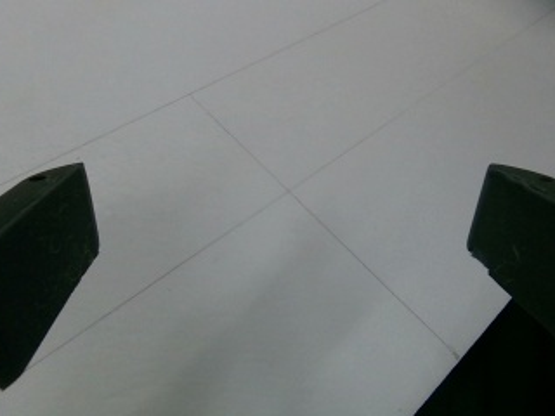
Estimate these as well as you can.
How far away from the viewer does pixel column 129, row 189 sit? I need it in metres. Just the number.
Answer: 0.190
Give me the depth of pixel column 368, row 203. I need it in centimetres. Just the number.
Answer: 20.1
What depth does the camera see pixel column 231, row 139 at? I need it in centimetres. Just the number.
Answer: 21.6
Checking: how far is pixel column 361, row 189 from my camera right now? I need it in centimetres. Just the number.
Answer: 20.5
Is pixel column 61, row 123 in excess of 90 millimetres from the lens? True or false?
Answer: True.
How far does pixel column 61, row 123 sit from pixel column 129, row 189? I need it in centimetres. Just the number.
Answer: 6.4
